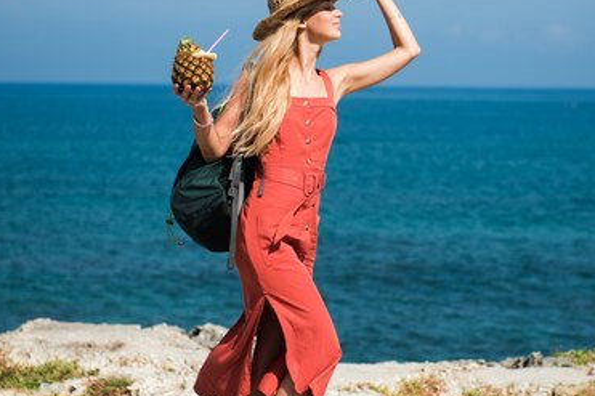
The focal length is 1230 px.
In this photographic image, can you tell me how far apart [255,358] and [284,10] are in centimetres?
170

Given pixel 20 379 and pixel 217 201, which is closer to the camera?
pixel 217 201

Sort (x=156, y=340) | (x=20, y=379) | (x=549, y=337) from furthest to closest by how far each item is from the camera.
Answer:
(x=549, y=337) → (x=156, y=340) → (x=20, y=379)

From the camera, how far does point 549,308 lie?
2534 centimetres

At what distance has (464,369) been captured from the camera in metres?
11.4

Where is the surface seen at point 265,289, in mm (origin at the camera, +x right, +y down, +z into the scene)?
(-151, 431, 5783)

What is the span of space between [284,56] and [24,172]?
6064 centimetres

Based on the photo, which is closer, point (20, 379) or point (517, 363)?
point (20, 379)

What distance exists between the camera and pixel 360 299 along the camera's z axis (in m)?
25.7

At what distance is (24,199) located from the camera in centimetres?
4959

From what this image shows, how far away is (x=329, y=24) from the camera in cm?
603

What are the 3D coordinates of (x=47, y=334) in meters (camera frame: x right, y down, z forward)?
(-2.67, 1.46, 13.19)

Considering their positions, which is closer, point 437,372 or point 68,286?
point 437,372

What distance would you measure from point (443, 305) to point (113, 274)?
8.81m

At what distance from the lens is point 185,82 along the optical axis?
5.49m

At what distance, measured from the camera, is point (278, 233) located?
19.0 ft

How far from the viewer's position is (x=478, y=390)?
10250 millimetres

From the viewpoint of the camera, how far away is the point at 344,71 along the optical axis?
6.27 m

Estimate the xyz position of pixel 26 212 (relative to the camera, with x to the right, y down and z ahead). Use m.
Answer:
(-9.73, 0.52, 44.58)

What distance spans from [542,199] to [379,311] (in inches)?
1162

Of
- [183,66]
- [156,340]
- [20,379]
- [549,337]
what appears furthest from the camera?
[549,337]

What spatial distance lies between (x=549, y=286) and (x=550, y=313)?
3169 millimetres

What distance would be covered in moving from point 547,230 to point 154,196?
1867 centimetres
